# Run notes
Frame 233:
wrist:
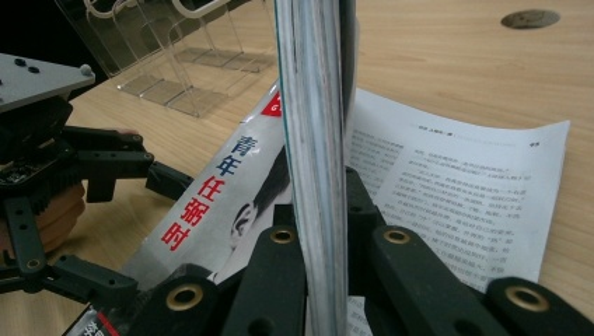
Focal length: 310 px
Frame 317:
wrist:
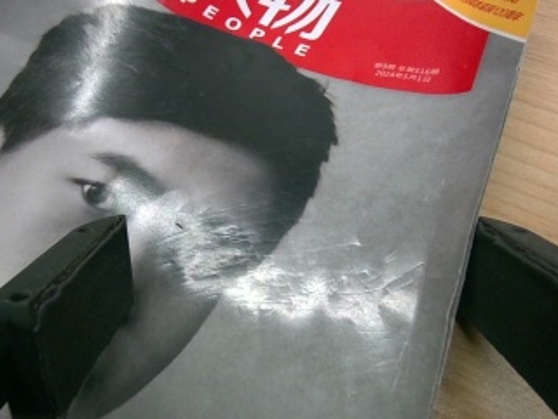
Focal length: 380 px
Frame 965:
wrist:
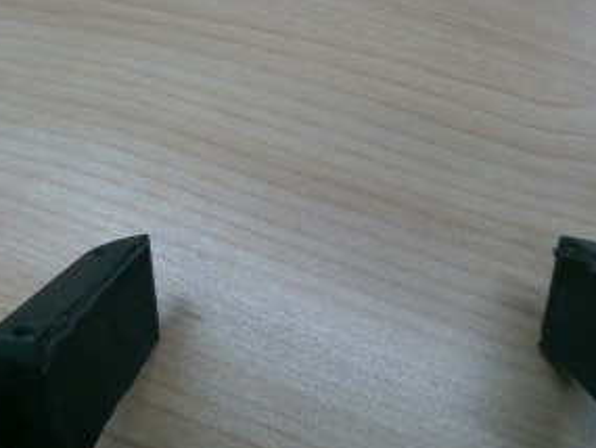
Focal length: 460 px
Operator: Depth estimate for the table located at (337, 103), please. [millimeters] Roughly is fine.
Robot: about 136 mm
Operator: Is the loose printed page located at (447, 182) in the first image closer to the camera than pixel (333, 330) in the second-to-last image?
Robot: no
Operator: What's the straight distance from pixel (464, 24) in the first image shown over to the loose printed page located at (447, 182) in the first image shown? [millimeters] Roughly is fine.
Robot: about 243 mm
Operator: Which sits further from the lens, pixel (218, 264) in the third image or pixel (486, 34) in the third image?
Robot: pixel (486, 34) in the third image
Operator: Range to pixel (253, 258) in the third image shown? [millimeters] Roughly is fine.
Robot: about 114 mm
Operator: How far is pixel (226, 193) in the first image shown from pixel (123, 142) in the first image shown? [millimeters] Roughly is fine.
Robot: about 127 mm
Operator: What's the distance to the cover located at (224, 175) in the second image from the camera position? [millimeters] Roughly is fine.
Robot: about 105 mm
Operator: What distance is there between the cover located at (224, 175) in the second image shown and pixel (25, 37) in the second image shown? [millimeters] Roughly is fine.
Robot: about 91 mm
